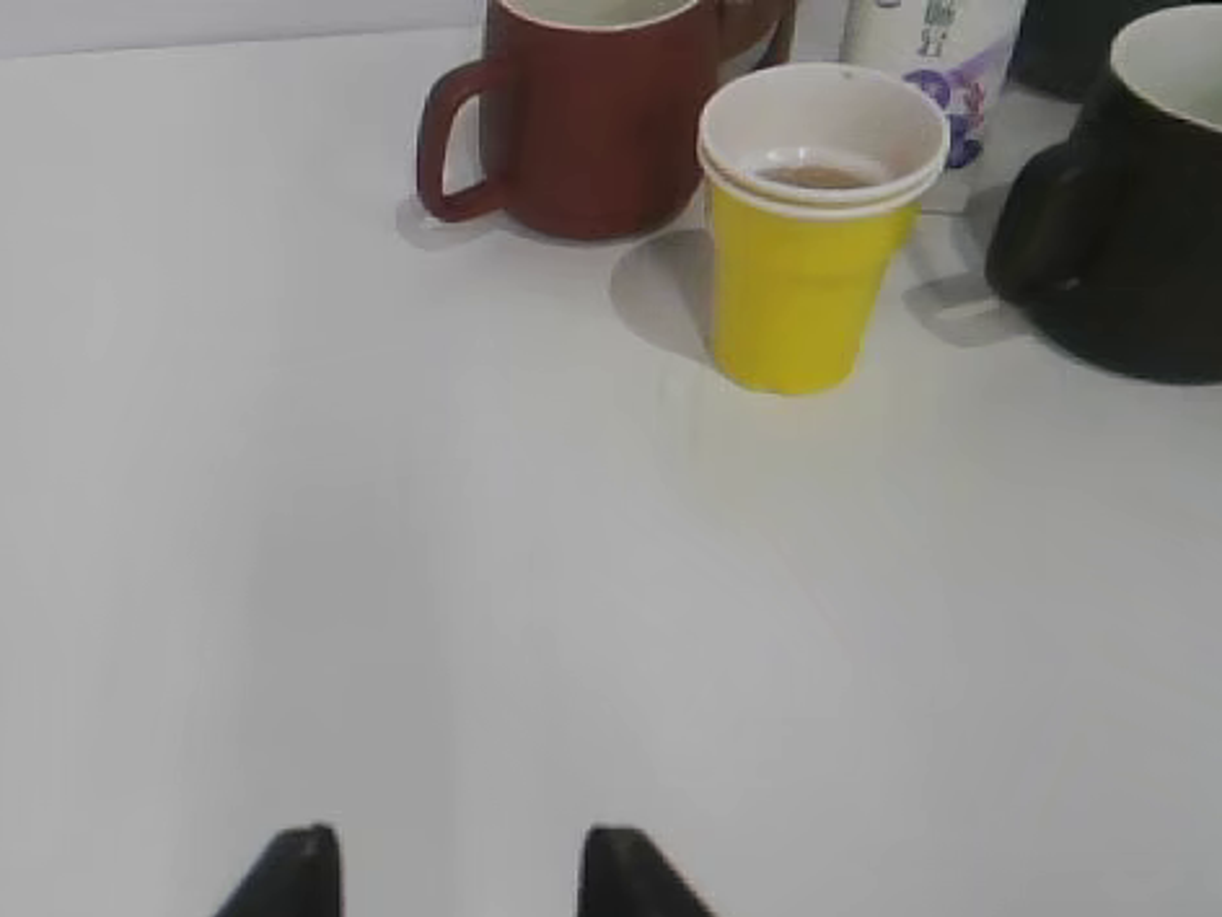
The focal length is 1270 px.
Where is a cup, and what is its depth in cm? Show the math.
Position in the image: (824, 156)
Endpoints: (824, 66), (824, 387)
Apparent span = 387 - 66 = 321 px
Real span: about 9.9 cm
Distance from the camera = focal length * real span / apparent span = 1270 * 9.9 / 321 = 39.2 cm
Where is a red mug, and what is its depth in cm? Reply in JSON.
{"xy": [594, 89], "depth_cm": 43.9}
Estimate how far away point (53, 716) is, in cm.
35.2
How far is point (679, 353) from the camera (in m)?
0.436
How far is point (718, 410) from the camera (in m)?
0.416
